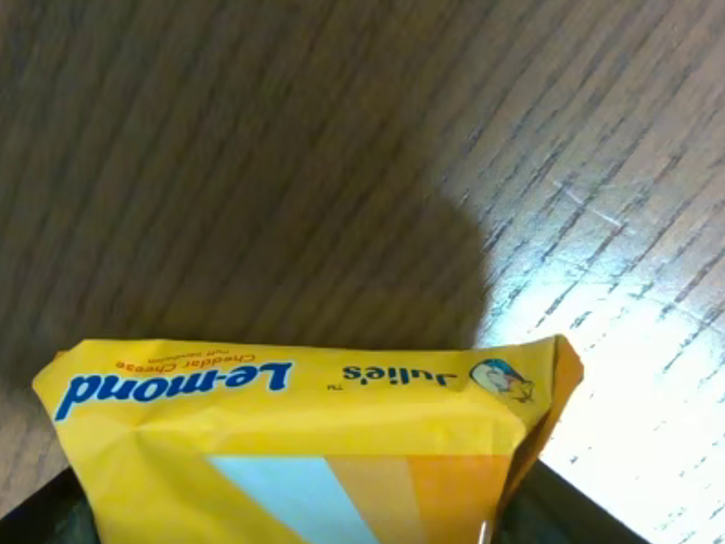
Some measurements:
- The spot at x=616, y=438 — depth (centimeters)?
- About 10 centimeters.
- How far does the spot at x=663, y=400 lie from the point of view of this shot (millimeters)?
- About 97 millimeters.
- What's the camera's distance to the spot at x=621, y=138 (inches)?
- About 3 inches.
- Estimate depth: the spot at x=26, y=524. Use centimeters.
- About 6 centimeters.
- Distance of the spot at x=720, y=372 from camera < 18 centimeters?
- Yes.
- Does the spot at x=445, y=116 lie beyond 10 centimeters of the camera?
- No.
